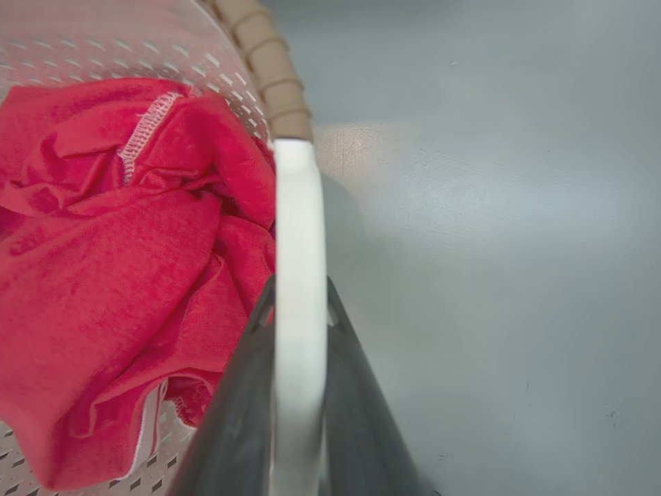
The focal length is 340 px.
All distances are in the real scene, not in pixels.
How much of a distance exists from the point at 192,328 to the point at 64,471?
0.303 ft

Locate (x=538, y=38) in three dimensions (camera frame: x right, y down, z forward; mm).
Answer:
(203, -205, 332)

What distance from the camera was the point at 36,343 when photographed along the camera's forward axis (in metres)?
0.14

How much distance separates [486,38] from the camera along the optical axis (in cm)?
33.6

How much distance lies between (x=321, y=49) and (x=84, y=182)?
11.19 inches

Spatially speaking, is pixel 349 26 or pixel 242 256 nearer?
pixel 242 256

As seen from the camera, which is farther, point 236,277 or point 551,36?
point 551,36

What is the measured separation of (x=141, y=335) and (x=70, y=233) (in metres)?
0.06

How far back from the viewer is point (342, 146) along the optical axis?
1.154ft

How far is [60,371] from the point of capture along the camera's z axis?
138 mm

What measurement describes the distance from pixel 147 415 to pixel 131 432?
11 mm

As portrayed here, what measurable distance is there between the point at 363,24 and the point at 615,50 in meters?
0.25

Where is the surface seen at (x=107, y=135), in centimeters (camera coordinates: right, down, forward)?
(-10.5, -5.3, 15.0)

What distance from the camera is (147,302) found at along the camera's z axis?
146 millimetres

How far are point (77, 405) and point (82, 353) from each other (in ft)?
0.09

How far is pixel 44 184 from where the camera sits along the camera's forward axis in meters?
0.15

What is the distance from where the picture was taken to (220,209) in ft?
0.58

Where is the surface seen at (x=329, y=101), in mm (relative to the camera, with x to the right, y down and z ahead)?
(-2, -154, 353)

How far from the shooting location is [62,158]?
0.15m

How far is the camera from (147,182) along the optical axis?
0.507 ft
